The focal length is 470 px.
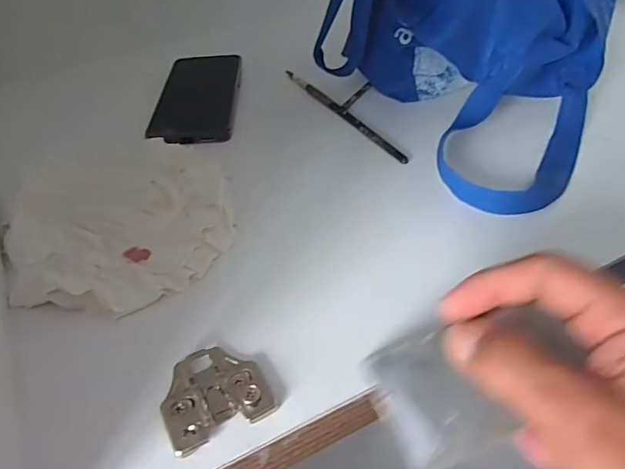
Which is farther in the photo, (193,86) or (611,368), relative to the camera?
(193,86)

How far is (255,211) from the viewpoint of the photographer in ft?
1.14

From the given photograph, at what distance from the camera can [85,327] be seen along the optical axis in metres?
0.27

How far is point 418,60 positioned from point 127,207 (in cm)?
28.6

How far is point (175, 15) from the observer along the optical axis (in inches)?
29.94

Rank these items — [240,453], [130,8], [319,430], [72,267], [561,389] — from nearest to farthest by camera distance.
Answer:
[561,389] → [240,453] → [319,430] → [72,267] → [130,8]

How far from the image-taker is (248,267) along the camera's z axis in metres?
0.31

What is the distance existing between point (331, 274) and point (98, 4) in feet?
1.98

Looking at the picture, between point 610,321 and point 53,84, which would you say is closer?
point 610,321

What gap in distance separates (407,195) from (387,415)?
0.18 m

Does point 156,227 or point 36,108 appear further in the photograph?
point 36,108

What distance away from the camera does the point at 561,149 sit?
39.1cm

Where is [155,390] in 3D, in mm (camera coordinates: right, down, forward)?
(-82, 82, 240)

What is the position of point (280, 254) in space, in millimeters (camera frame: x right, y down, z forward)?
(-23, 14, 326)

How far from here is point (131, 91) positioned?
0.71 m

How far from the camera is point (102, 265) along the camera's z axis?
298mm

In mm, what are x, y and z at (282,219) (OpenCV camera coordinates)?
(-23, -11, 346)

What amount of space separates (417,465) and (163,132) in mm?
342

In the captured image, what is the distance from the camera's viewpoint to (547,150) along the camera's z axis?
39.2cm

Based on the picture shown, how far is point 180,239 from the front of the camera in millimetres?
315

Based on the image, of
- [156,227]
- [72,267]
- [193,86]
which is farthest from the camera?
[193,86]

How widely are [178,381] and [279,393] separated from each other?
5.4 centimetres

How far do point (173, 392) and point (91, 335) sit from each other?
0.217 ft
